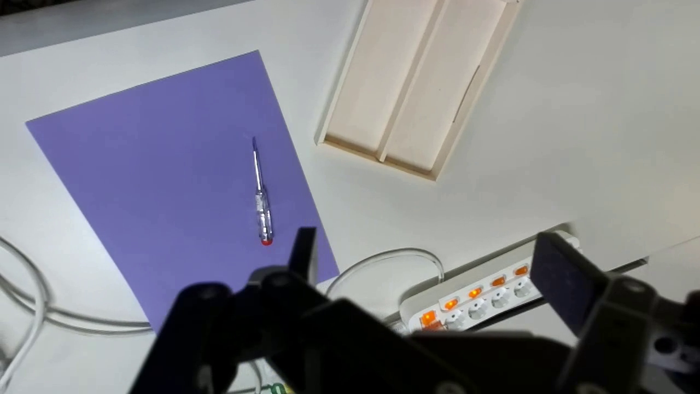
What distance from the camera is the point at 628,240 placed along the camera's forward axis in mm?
735

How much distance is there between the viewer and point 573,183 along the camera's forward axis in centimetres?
65.5

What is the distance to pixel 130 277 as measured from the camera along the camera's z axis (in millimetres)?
512

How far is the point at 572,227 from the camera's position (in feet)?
2.255

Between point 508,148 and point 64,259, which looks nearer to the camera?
point 64,259

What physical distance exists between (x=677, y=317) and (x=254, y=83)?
450mm

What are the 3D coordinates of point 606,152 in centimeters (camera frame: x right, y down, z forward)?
(41.2, -7.6, 65.1)

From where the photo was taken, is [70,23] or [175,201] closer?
[70,23]

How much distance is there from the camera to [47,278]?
48.4 cm

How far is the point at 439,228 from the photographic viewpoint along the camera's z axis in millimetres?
614

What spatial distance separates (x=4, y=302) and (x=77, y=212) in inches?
5.62

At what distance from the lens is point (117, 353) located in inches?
21.31

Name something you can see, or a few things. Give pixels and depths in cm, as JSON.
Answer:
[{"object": "purple sheet", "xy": [186, 180], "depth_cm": 49.1}]

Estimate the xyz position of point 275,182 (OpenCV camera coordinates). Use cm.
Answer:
(-9.9, -2.2, 52.2)

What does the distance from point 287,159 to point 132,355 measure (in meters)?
0.343

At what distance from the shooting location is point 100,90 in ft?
1.423

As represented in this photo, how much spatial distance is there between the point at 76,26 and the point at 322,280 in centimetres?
42.1

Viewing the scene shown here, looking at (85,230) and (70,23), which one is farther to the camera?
(85,230)
